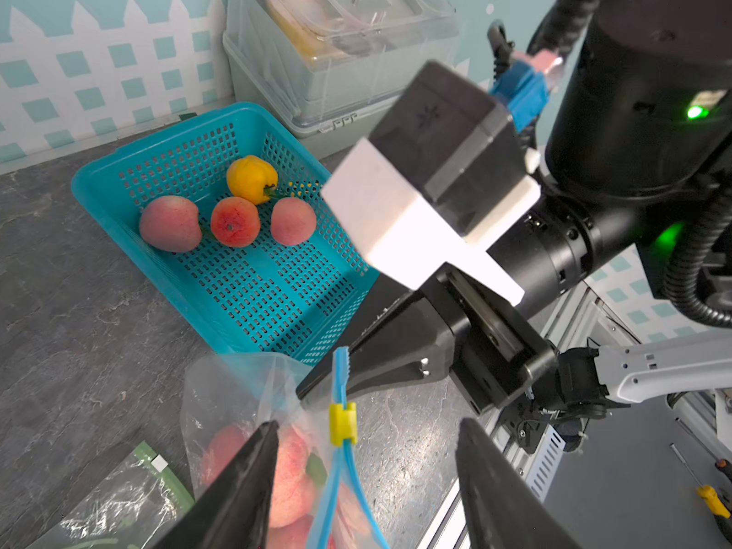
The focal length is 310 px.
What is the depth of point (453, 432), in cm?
47.0
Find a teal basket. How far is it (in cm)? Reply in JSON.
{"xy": [267, 296], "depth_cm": 46.5}
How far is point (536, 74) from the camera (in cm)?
7.7
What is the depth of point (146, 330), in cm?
39.7
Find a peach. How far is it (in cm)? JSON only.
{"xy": [169, 227], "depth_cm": 40.3}
